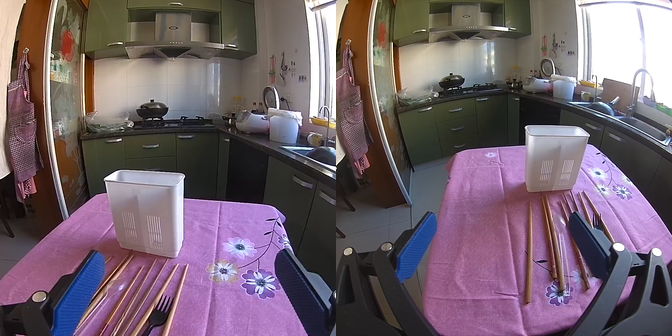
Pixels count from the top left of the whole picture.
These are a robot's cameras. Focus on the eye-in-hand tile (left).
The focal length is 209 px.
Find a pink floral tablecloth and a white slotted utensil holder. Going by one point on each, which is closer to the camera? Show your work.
Pink floral tablecloth: pixel (223, 327), depth: about 25.9 cm
White slotted utensil holder: pixel (146, 209), depth: about 36.5 cm
Depths: 25.9 < 36.5
Closer to the camera: pink floral tablecloth
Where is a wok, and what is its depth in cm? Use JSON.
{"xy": [152, 109], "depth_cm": 184.2}
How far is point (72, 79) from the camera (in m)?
1.419
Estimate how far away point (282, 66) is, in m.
1.515
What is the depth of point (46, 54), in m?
0.868
